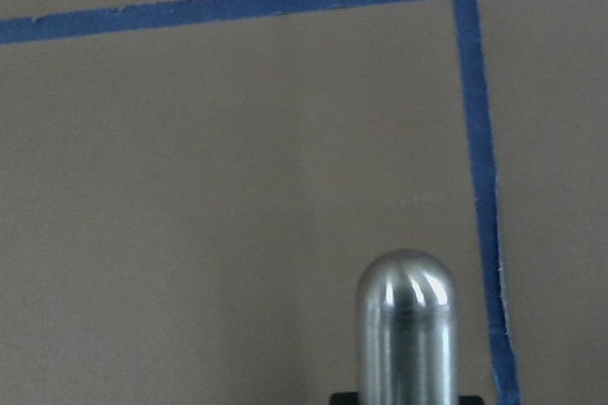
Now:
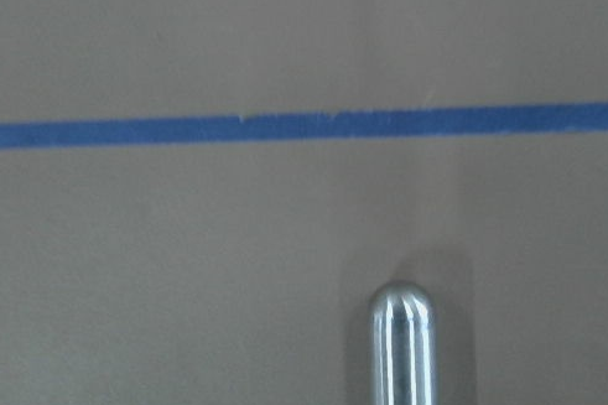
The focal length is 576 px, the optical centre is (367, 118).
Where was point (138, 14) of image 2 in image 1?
out of view
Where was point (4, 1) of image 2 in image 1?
out of view
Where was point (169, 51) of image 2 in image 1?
out of view
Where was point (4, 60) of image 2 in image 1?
out of view
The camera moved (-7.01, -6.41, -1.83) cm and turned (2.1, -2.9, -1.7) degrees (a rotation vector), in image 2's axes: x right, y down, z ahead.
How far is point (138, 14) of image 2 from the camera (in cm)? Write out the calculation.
In image 1: out of view, so can't triangulate
Depth ≈ 24.8 cm
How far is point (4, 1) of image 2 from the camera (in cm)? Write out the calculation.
In image 1: out of view, so can't triangulate
Depth ≈ 25.4 cm
